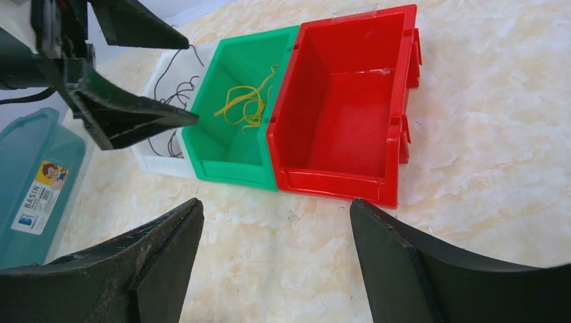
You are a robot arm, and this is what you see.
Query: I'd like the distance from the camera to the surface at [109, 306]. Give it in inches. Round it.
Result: about 3 in
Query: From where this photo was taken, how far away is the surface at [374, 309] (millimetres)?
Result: about 114 mm
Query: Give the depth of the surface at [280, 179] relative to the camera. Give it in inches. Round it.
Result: about 12 in
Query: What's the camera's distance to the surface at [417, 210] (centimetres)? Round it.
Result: about 27 cm
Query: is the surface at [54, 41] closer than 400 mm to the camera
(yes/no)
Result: yes
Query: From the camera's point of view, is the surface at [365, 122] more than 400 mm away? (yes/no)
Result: no
